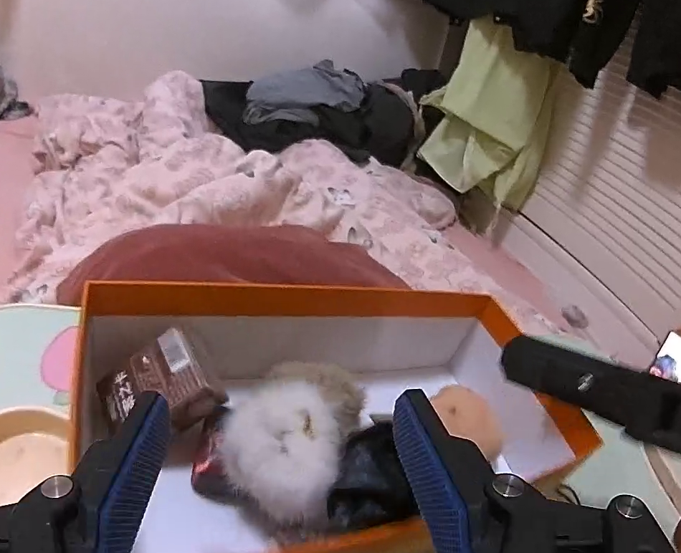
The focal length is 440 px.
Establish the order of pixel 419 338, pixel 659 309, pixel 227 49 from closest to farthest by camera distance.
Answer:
1. pixel 419 338
2. pixel 659 309
3. pixel 227 49

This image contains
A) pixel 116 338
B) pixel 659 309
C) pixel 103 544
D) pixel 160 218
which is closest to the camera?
pixel 103 544

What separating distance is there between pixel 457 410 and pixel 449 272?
481mm

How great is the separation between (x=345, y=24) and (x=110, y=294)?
132.4 centimetres

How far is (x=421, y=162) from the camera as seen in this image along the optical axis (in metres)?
1.213

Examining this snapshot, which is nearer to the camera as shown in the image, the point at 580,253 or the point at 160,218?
the point at 160,218

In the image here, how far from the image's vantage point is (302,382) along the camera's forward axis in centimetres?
17.9

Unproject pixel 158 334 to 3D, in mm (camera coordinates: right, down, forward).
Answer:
(-84, 27, 193)

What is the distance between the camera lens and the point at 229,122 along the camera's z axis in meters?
0.938

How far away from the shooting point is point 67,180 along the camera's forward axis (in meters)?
0.694

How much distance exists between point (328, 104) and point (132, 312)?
0.949 m

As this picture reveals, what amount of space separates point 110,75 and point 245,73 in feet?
1.333

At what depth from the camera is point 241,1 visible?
3.551 feet

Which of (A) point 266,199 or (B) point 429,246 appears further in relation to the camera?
(B) point 429,246

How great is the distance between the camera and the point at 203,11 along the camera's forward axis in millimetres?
1063

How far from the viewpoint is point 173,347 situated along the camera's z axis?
0.612 ft

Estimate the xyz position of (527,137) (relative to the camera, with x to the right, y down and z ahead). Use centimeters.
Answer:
(46.9, -33.9, 98.4)

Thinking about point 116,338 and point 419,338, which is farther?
point 419,338

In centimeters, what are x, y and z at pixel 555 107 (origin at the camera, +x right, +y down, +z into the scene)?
(55.5, -42.2, 96.8)

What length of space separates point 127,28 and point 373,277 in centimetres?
113.2

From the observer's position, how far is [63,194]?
2.115 feet

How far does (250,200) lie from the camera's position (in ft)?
1.870

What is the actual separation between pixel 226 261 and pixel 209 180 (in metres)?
0.309
